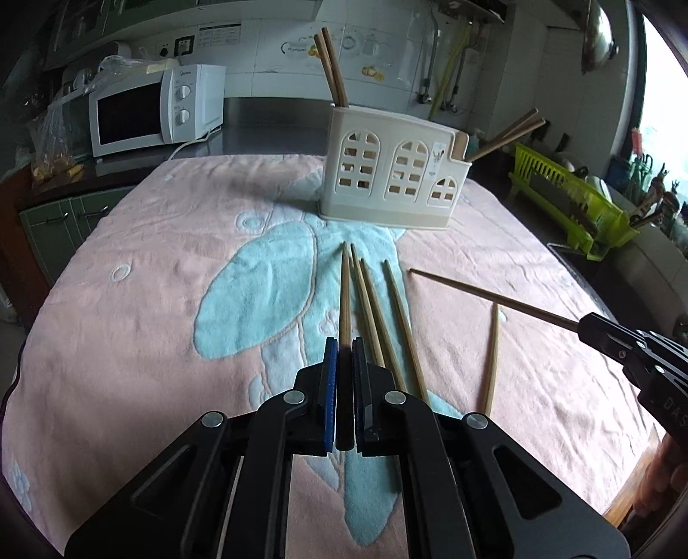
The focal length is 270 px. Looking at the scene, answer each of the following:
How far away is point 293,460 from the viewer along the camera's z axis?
12.8cm

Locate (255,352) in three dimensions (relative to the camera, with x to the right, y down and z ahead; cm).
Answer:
(-6.6, 5.4, 18.0)

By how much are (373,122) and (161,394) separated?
0.318 meters

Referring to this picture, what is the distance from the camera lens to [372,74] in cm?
85.0

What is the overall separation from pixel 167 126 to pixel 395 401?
2.768 ft

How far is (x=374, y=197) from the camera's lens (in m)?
0.320

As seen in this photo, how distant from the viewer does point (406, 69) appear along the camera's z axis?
0.845m

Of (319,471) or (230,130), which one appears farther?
(230,130)

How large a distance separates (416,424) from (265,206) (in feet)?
1.091

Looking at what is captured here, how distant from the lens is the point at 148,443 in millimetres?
106

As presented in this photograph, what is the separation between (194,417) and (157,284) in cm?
13.7

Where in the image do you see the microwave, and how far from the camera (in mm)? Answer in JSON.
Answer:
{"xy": [157, 110], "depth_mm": 499}

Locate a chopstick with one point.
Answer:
(344, 293)

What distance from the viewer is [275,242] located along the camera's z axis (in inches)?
10.87

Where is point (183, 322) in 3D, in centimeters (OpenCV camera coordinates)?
(-13.1, 3.6, 18.3)

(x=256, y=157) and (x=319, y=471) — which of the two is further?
(x=256, y=157)

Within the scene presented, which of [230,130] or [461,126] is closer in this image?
[230,130]

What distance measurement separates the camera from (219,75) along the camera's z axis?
0.636 metres

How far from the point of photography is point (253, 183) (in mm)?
394
